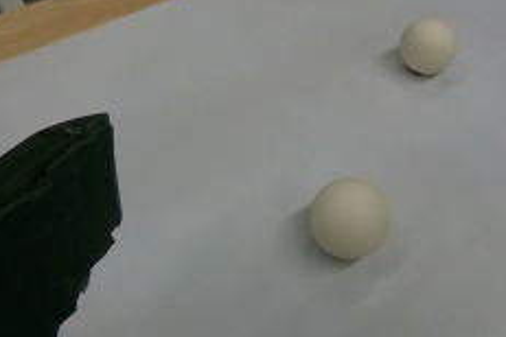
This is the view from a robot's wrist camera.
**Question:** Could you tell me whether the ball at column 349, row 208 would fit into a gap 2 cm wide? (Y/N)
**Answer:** N.

